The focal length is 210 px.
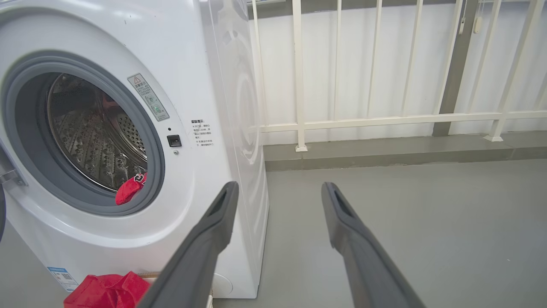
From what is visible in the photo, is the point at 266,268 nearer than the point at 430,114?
Yes

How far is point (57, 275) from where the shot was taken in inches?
21.40

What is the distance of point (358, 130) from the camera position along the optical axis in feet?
4.162

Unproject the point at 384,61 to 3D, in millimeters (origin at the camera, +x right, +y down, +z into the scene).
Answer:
(594, -478, 1080)

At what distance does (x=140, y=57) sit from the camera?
306 mm

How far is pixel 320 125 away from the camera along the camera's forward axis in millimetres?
1144

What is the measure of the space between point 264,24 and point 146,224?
100.9 cm

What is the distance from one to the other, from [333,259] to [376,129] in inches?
35.65

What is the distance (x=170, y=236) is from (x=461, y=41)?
1.519m

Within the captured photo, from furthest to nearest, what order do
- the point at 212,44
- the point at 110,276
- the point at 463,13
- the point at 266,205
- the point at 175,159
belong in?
1. the point at 463,13
2. the point at 266,205
3. the point at 110,276
4. the point at 175,159
5. the point at 212,44

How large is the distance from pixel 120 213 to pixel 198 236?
1.649ft

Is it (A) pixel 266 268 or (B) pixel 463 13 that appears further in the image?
(B) pixel 463 13

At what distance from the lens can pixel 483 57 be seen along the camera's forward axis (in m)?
0.993

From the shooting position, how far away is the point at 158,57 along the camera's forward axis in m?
0.306

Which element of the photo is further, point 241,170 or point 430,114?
point 430,114

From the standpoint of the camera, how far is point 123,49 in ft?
1.033

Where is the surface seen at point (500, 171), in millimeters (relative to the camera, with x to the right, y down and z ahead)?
(1082, 89, 931)

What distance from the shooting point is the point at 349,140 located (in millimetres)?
1294

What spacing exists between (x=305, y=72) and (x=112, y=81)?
0.947 meters

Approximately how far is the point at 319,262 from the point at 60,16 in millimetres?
780

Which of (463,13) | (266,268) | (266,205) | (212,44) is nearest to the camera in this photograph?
(212,44)

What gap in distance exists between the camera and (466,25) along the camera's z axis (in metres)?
0.989

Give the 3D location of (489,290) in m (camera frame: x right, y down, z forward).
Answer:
(0.540, 0.341, 0.477)
